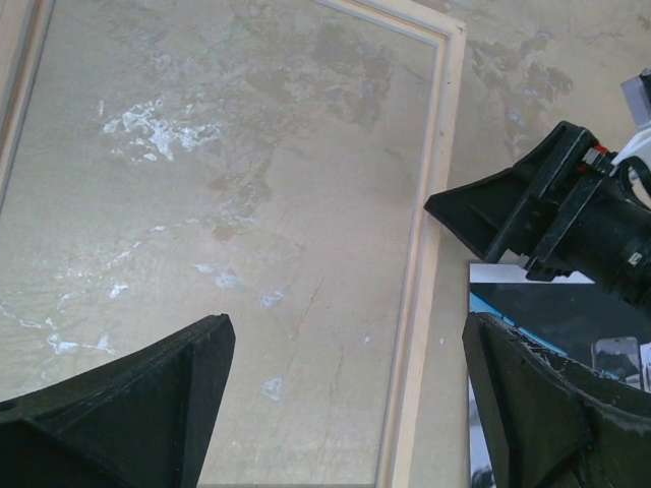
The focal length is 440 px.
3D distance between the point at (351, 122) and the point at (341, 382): 219 mm
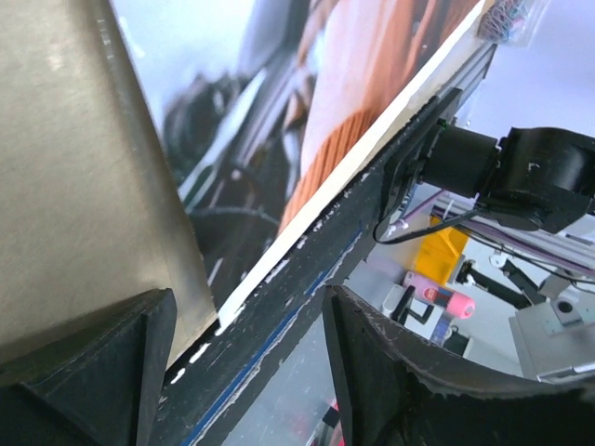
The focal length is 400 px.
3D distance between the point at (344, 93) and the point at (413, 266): 742 mm
